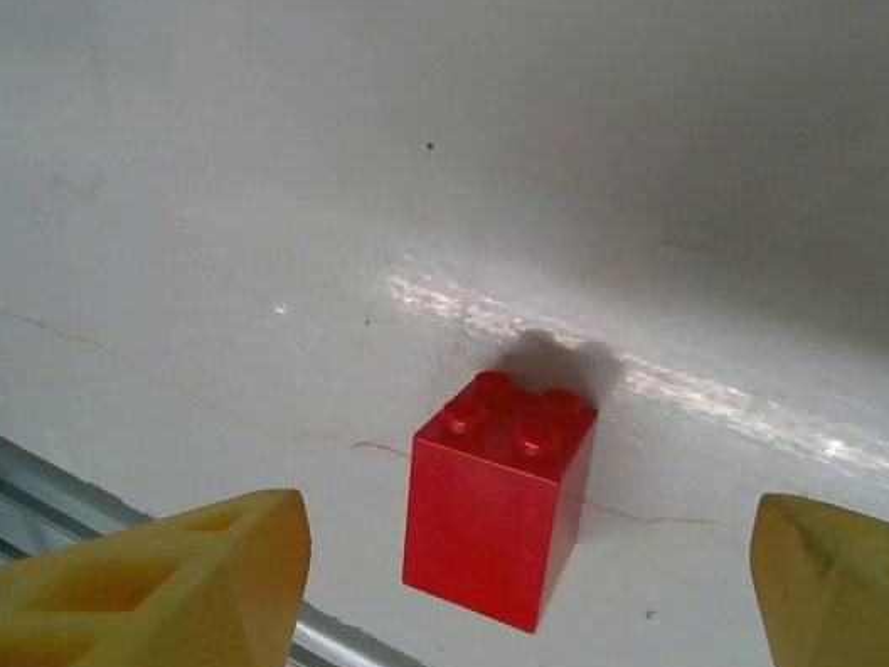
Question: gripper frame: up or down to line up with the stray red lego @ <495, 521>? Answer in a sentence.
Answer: It's down.

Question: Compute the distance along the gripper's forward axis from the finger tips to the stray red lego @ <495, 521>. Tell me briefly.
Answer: Looks like 2.8 centimeters.

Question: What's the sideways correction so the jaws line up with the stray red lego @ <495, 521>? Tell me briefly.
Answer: Looks like 0.7 centimeters to the left.

